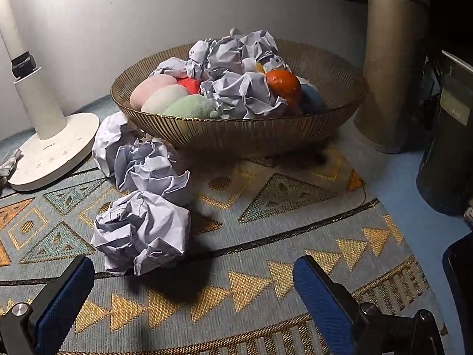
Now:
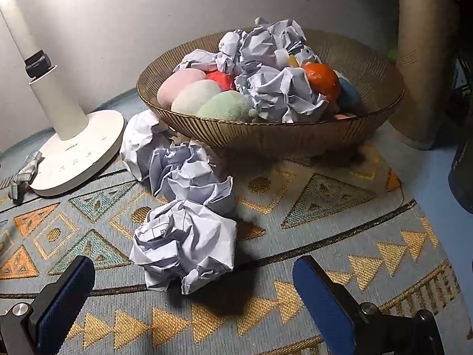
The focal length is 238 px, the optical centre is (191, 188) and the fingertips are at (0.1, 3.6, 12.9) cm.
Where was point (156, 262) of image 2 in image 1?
[111, 243]
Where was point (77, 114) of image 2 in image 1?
[57, 115]
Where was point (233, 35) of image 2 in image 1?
[203, 43]
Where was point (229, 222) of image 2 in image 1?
[182, 210]
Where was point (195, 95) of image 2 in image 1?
[164, 98]
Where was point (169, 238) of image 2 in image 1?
[125, 222]
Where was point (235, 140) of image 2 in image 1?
[192, 137]
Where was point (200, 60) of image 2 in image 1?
[173, 67]
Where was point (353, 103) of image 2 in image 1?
[315, 107]
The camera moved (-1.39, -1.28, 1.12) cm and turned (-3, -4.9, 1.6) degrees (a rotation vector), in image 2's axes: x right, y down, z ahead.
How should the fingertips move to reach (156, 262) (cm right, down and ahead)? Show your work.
In image 1: (111, 243)
Lens distortion: small
With the camera's turn undone = (111, 243) rotated by (3, 4.9, -1.6) degrees = (135, 231)
Shift in y = 231 − 262 = -31 px
Pixels from centre = 231 − 188 = 43 px
Depth = (focal length × move down − pixels from centre × move ahead) ÷ shift = (238 × (-1.28) − 43 × 1.12) ÷ (-31) = (-304.64 − 48.16) ÷ (-31) = -352.8 ÷ (-31) = 11.4 cm
Right of the camera ≈ -1.8 cm
Down from the camera ≈ 3.7 cm
Offset = (right, down, depth) − fingertips = (-1.8, 3.7, 11.4) − (0.1, 3.6, 12.9) = (-1.9, 0.1, -1.5) cm
Between the fingers? yes
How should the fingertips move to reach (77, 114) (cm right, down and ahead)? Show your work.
In image 1: (57, 115)
Lens distortion: too large to triangulate
Depth by eye ≈ 29.0 cm
Right of the camera ≈ -15.7 cm
Down from the camera ≈ -10.2 cm
Offset = (right, down, depth) − fingertips = (-15.7, -10.2, 29.0) − (0.1, 3.6, 12.9) = (-15.8, -13.8, 16.1) cm
Between the fingers? no
